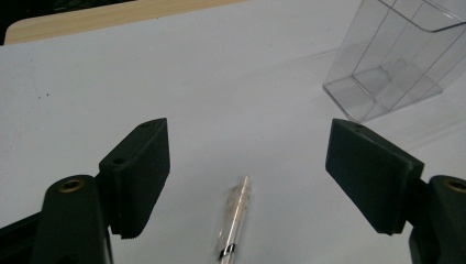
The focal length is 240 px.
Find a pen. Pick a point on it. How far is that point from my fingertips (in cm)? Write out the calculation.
Where the fingertips would meet: pixel (254, 145), depth ≈ 11.2 cm
Pen: pixel (239, 196), depth ≈ 18.8 cm
Forward = object depth - fingertip depth = 18.8 - 11.2 = 7.6 cm
Right of the fingertips ≈ -0.5 cm
Down from the fingertips ≈ 4.4 cm
Straight-line distance = √(forward² + right² + down²) = √(7.6² + (-0.5)² + 4.4²) = 8.8 cm
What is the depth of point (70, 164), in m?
0.20
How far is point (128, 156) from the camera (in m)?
0.07
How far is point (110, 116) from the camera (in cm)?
22.9
